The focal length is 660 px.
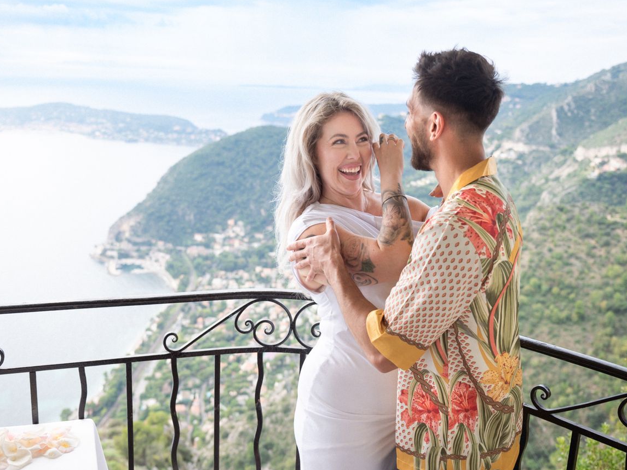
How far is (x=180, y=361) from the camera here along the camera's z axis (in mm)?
11518

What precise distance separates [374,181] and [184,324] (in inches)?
458

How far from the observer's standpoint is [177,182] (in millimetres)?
11892

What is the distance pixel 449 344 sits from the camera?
142 cm

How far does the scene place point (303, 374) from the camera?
1749 millimetres

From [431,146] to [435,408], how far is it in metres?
0.58

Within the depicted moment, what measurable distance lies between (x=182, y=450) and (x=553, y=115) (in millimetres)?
12011

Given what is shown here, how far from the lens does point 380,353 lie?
4.66 ft

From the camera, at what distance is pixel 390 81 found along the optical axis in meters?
16.7

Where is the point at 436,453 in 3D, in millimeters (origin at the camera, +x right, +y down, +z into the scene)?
(266, 477, 1447)

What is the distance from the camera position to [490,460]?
145 centimetres

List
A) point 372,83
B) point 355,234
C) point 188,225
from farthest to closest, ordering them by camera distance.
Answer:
point 372,83 > point 188,225 > point 355,234

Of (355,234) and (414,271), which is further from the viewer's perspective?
(355,234)

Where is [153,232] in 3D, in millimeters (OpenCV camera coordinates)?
(-2896, -39, 11814)

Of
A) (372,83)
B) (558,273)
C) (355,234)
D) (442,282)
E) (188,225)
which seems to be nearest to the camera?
(442,282)

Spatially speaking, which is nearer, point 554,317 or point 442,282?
point 442,282

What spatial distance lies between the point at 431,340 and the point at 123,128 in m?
13.0

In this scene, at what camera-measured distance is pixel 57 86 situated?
43.9 ft

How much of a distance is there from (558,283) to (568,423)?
12.4 metres

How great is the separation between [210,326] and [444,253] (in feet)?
3.47

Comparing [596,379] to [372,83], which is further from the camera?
[372,83]

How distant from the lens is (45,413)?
9.12m

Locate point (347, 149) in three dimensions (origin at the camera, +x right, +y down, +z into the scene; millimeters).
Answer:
(92, -233, 1802)
